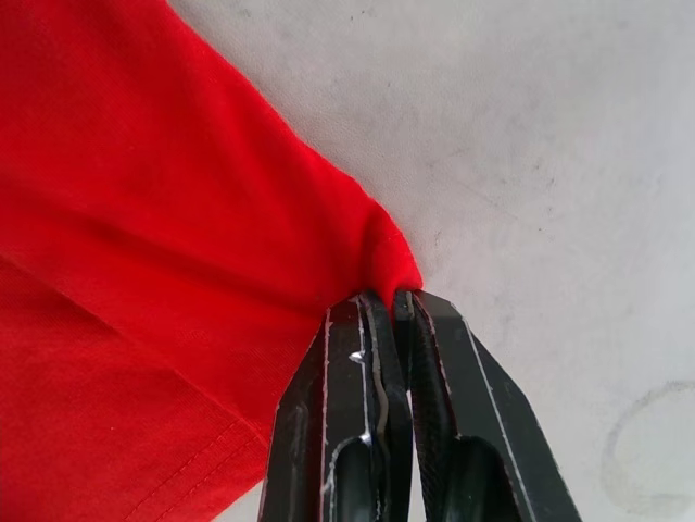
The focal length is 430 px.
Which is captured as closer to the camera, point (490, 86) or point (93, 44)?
point (93, 44)

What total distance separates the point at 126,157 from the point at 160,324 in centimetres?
3.6

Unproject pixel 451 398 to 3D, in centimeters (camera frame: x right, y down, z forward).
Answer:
(1.5, 2.0, 6.1)

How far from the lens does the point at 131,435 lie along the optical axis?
98mm

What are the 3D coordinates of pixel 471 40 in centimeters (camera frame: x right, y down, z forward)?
(2.9, -5.0, 9.6)

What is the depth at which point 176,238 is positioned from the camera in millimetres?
90

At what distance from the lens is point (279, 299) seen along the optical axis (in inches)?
3.76

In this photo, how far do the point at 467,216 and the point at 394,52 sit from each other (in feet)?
0.138

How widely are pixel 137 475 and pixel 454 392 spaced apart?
8.4 centimetres

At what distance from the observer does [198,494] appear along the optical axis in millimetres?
104

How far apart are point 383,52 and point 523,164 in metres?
0.044

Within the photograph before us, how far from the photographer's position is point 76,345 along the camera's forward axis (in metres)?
0.094

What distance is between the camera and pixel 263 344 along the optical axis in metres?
0.097

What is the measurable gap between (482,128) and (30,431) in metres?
0.125

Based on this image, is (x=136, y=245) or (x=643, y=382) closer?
(x=136, y=245)

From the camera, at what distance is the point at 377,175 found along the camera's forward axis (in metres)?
0.098

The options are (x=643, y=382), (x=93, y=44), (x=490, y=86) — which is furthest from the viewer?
(x=643, y=382)

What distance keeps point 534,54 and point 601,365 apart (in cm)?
9.1

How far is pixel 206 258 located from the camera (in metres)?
0.092

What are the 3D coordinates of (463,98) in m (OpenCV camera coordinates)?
(0.027, -0.037, 0.099)

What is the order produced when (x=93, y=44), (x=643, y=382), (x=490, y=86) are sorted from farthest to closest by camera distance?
1. (x=643, y=382)
2. (x=490, y=86)
3. (x=93, y=44)

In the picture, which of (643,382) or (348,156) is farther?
(643,382)

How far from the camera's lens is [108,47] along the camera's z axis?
76 millimetres
